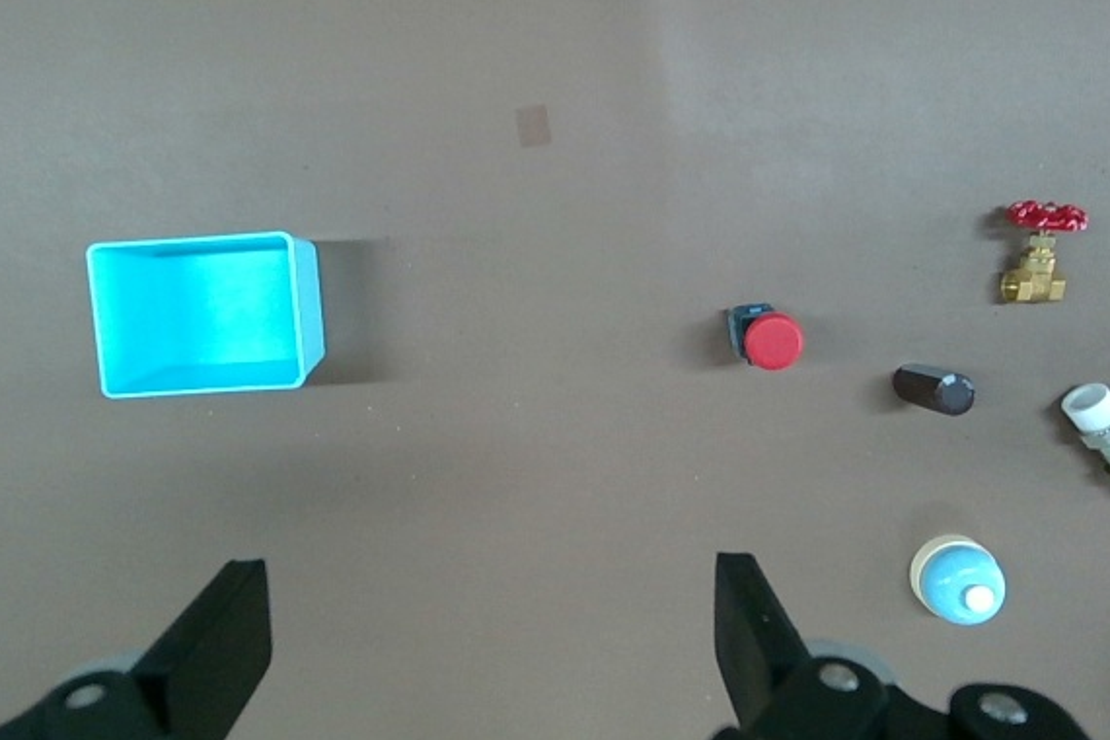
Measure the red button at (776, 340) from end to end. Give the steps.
True size ≈ 3.9 cm
Edge pixels: (744, 340), (803, 340)
Apparent size = 803 − 744 = 59 px
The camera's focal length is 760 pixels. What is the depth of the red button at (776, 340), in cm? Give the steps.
Distance from the camera = focal length × true size / apparent size = 760 × 3.9 / 59 = 50.2 cm
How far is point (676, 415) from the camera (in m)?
0.59
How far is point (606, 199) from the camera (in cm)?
57.3
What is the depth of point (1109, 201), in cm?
56.4
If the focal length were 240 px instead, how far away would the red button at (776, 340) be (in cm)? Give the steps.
Distance from the camera = focal length × true size / apparent size = 240 × 3.9 / 59 = 15.9 cm
